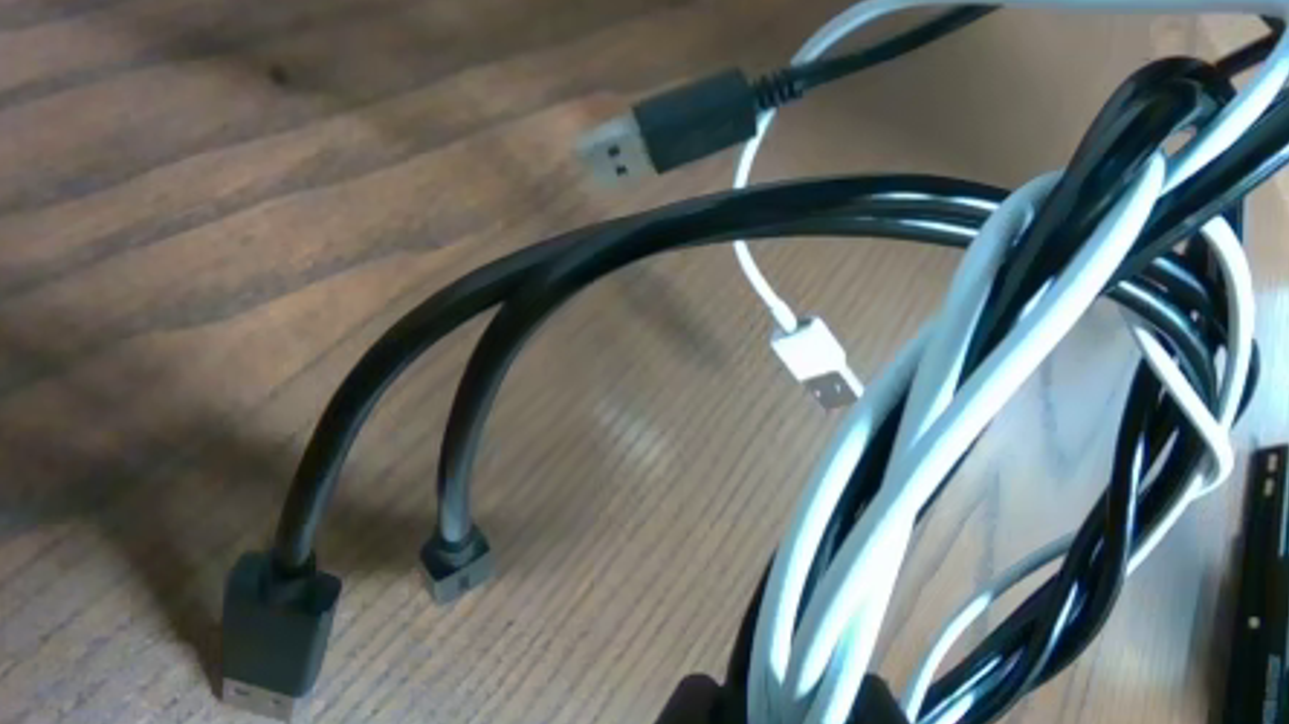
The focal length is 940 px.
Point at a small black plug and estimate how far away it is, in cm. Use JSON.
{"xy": [453, 566], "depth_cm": 18.7}
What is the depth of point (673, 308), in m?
0.258
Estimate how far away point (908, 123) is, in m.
0.382
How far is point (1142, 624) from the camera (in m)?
0.423
